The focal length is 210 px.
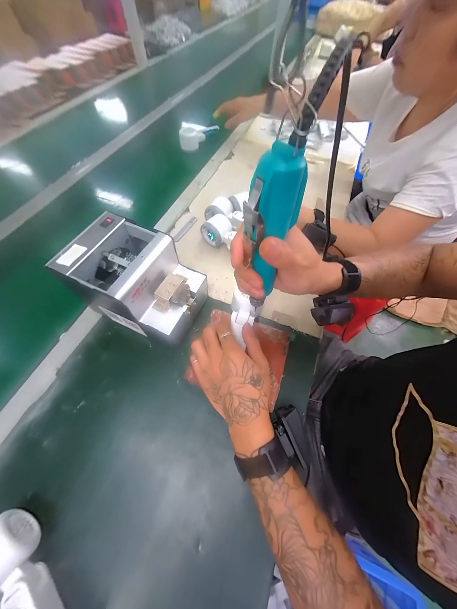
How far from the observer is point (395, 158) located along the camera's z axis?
468 millimetres

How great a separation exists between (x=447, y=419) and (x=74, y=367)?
0.495 m

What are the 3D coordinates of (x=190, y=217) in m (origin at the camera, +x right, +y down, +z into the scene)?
(-0.096, -0.223, 0.530)

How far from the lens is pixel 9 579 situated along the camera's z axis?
0.703 ft

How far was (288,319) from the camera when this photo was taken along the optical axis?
1.352ft

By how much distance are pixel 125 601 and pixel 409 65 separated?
2.911 ft

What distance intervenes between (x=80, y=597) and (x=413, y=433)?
1.386 ft

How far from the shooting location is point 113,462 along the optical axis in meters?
0.291

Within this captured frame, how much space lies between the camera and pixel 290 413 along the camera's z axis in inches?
10.92

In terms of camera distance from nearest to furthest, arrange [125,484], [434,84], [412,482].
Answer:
1. [412,482]
2. [125,484]
3. [434,84]

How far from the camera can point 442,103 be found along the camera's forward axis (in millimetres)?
370

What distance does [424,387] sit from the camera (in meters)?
0.242

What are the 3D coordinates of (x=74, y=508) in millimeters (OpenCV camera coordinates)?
(-201, 266, 270)

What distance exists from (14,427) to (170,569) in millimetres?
283

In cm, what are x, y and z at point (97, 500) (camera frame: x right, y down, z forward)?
(-17.3, 25.8, 27.3)

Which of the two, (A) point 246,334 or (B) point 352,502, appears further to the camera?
(B) point 352,502

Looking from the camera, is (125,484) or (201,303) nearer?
(125,484)

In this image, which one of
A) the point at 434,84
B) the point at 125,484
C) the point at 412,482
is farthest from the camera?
the point at 434,84

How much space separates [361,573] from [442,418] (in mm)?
181

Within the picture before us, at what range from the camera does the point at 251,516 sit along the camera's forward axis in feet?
0.916

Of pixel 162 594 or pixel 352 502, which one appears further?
pixel 352 502

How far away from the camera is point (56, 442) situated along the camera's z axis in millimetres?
302

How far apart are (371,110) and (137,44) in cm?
111.6
